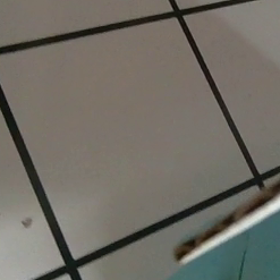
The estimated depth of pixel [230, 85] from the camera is 24.0 cm.
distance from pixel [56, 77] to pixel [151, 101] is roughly 4.5 cm
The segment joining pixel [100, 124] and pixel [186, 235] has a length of 6.5 cm.
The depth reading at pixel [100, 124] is 21.5 cm.
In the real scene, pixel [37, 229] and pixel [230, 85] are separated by 12.1 cm, point to point.
